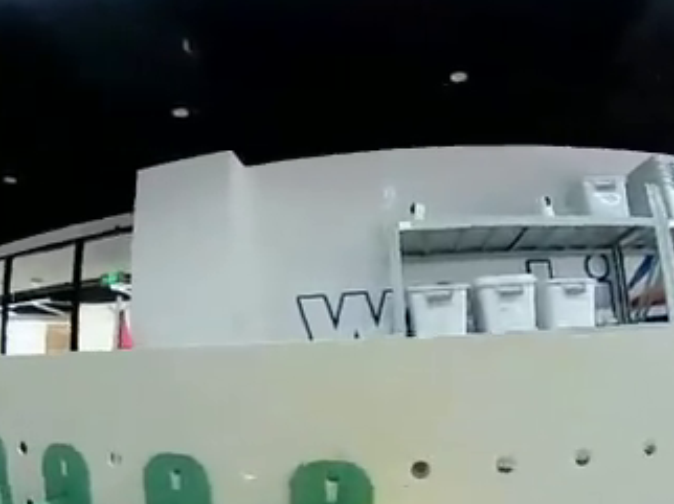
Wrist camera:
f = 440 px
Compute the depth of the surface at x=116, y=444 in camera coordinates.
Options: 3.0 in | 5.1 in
5.1 in
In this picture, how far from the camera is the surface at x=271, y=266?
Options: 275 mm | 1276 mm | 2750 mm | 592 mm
2750 mm
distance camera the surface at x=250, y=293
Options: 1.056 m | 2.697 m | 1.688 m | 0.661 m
2.697 m
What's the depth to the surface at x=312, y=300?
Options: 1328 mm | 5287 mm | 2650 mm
2650 mm
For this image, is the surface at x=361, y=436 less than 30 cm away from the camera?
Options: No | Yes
Yes
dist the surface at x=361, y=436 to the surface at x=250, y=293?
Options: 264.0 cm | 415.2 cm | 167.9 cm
264.0 cm
